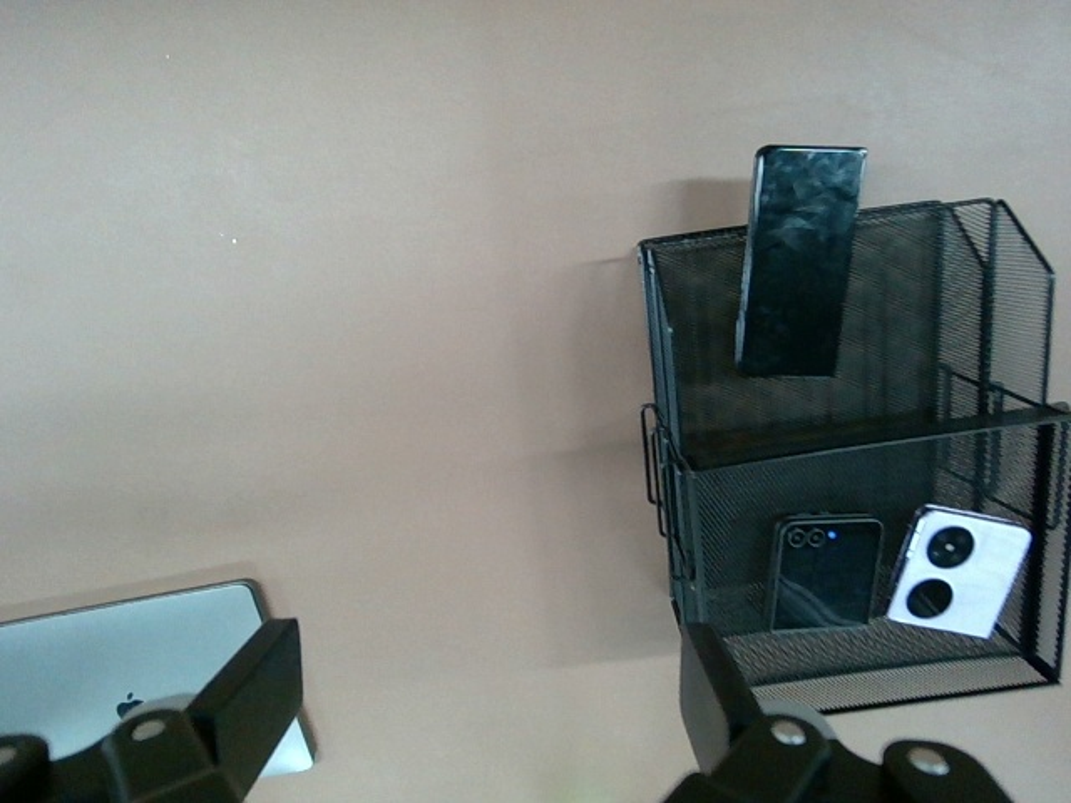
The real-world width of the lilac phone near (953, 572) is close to 77 mm.
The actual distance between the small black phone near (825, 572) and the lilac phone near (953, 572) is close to 83 mm.
